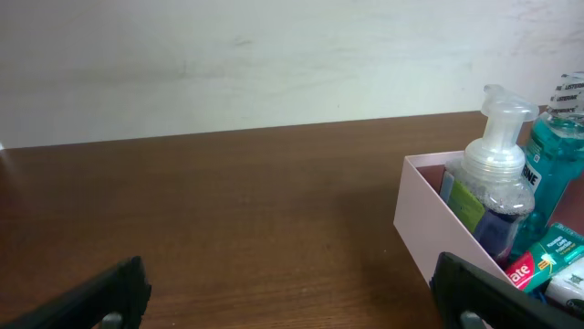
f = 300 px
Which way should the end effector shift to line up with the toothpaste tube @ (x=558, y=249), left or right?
right

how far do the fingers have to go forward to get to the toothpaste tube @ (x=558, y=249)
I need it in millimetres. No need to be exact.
approx. 130 mm

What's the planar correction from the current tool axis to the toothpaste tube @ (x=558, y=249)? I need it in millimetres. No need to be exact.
right by 236 mm / down by 109 mm

